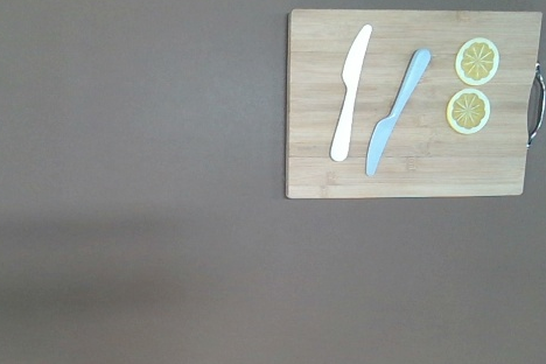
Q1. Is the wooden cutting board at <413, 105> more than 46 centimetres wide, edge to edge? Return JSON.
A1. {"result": false}

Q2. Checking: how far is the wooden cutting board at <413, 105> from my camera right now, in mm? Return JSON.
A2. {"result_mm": 583}

